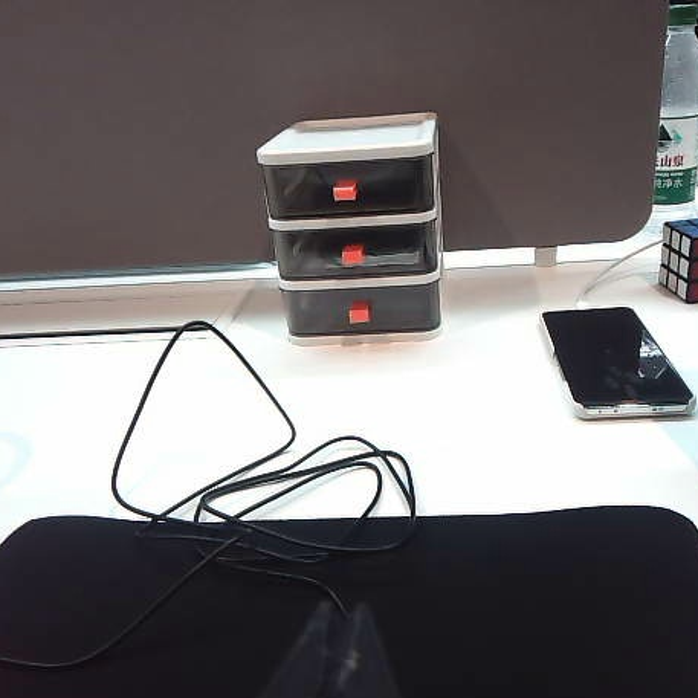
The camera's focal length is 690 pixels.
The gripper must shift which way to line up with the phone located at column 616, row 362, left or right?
Right.
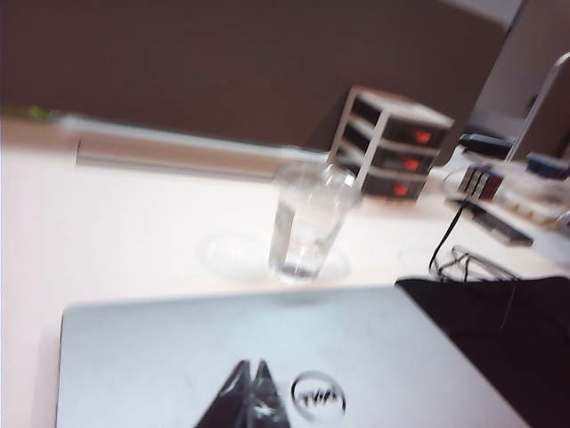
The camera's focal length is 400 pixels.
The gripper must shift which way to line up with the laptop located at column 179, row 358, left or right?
Left.
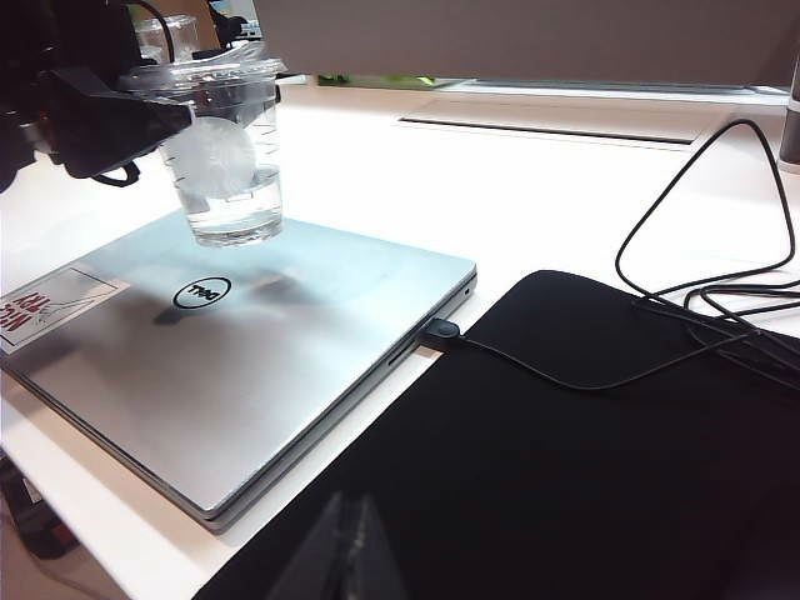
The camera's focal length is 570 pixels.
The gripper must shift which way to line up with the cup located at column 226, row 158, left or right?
Left.
